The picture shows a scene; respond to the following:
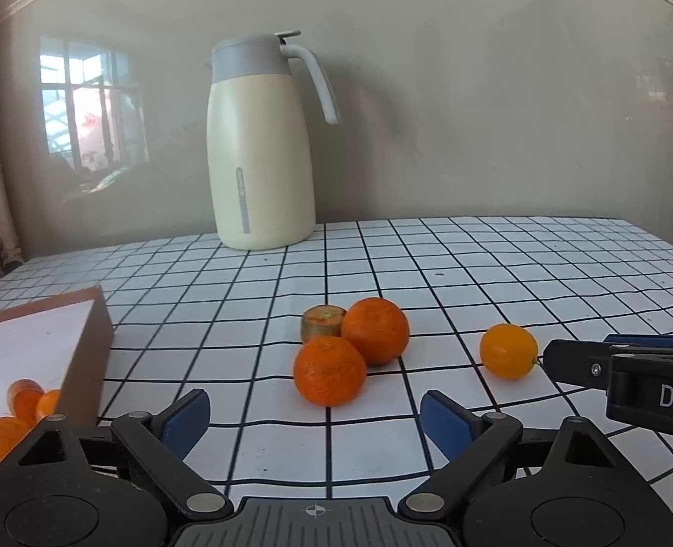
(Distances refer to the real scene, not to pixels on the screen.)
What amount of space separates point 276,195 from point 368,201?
0.186 m

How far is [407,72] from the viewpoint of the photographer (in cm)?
50.5

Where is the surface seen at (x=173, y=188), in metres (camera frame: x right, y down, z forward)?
(-0.262, -0.142, 0.557)

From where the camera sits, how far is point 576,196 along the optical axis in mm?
573

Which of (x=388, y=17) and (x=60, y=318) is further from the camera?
(x=388, y=17)

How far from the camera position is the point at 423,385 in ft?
0.691

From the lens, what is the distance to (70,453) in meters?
0.061

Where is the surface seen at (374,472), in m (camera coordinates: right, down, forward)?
(0.018, 0.090, 0.153)

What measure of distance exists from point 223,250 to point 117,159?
0.929 feet

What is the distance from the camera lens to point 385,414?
19.0cm

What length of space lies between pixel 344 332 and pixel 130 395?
0.145m

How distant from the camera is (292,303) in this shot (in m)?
0.318

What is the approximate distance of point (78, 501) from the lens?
47 mm

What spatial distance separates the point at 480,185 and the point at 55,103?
75.7cm

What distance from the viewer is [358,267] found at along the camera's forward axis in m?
0.387

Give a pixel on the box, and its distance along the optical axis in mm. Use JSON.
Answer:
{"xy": [86, 355], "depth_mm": 193}

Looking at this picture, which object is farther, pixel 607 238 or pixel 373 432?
pixel 607 238

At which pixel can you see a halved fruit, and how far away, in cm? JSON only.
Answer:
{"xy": [322, 321], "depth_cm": 24.1}

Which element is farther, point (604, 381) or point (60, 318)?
point (60, 318)
